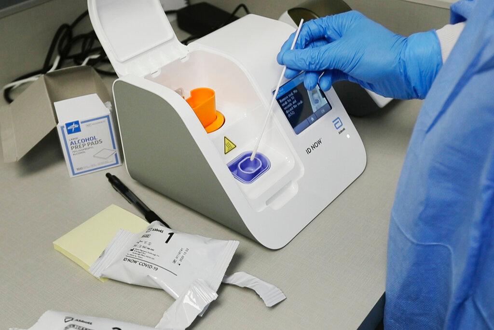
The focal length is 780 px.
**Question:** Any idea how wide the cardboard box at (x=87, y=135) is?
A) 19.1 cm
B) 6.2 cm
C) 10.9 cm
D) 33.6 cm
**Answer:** B) 6.2 cm

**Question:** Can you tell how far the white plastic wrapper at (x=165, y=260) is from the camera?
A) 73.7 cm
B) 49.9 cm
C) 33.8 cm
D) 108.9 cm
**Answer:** A) 73.7 cm

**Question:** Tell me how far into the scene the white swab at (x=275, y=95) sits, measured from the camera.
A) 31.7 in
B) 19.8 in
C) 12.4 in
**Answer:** A) 31.7 in

